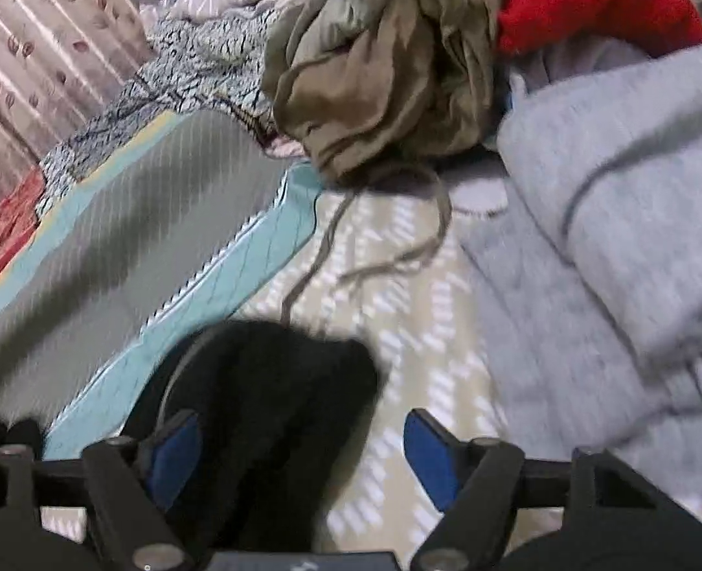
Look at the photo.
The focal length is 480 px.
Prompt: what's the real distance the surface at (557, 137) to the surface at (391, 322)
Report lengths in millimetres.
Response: Approx. 121 mm.

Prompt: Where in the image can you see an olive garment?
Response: (396, 44)

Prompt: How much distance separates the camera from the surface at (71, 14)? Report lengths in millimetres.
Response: Approx. 946 mm.

